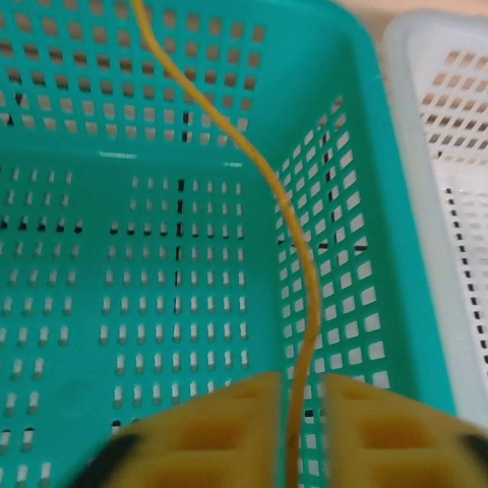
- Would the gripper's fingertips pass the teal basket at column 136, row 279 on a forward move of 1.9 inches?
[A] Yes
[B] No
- B
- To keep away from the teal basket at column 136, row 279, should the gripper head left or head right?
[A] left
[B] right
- B
